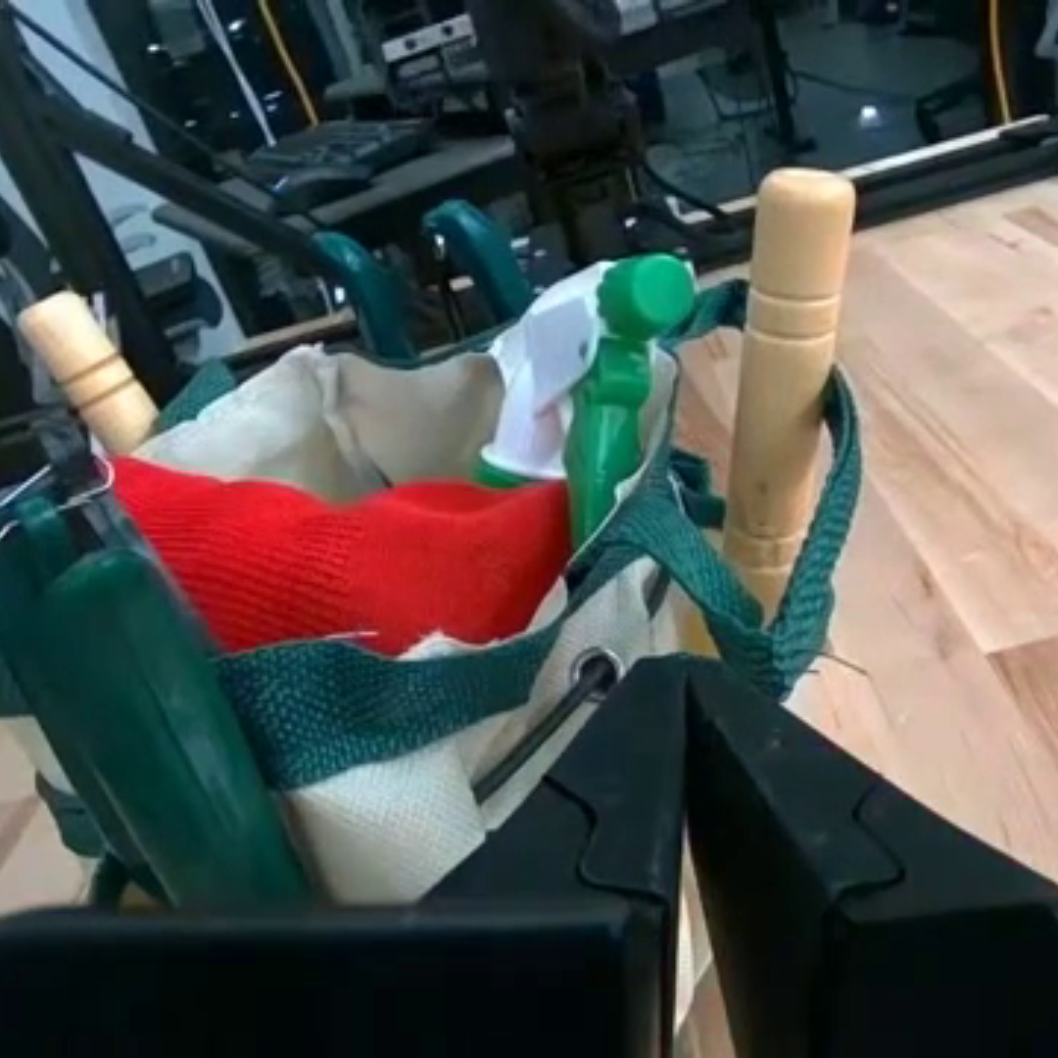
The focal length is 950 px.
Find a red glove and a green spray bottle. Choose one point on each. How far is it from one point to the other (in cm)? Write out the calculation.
Red glove: at (351, 553), depth ~ 16.9 cm
Green spray bottle: at (609, 383), depth ~ 18.3 cm
Offset in the image plane ~ 5.6 cm
Depth offset = 18.3 - 16.9 = 1.4 cm
Distance = sqrt(offset in the image plane**2 + depth offset**2) = sqrt(5.6**2 + 1.4**2) = 5.8 cm
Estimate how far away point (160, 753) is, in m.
0.119
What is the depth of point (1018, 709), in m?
0.284
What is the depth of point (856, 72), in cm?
439.6
